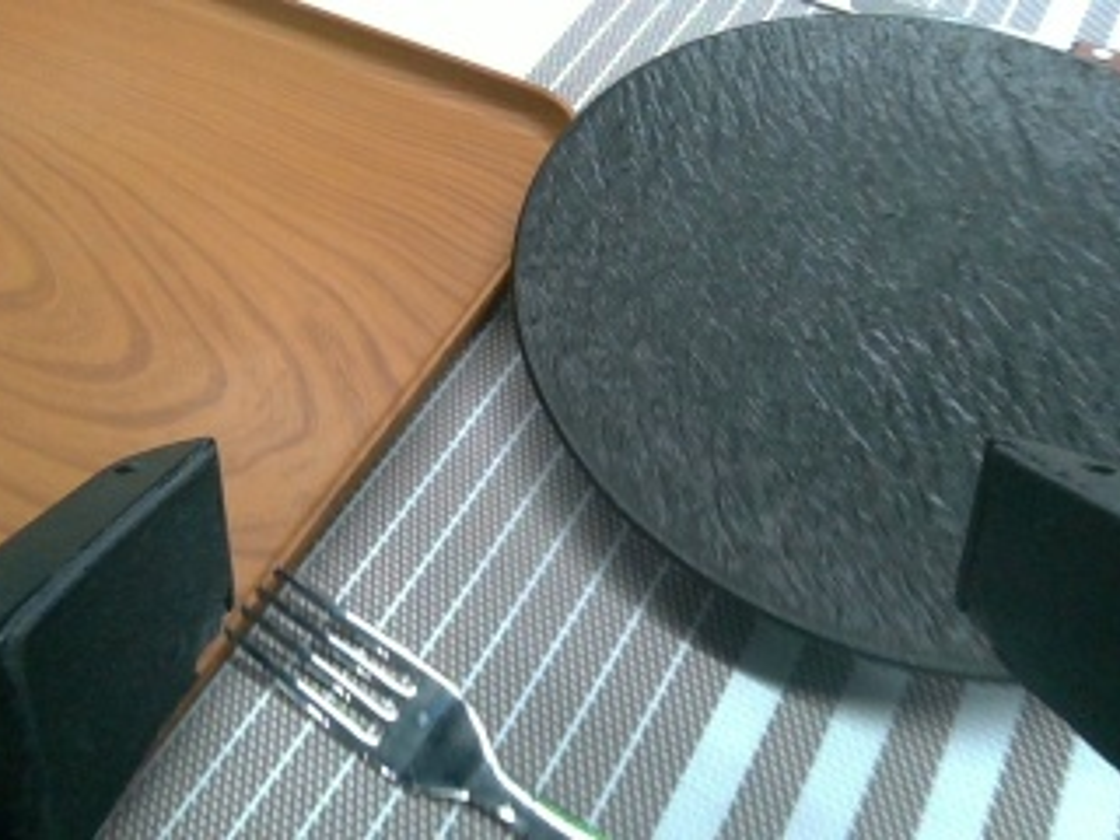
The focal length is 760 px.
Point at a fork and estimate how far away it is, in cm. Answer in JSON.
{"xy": [355, 680], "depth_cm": 17.5}
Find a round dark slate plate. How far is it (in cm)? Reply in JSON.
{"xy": [890, 243], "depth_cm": 21.7}
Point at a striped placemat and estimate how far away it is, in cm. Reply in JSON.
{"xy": [684, 722], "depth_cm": 16.8}
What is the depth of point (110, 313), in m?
0.227
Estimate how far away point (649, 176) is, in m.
0.224
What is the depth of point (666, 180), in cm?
22.4
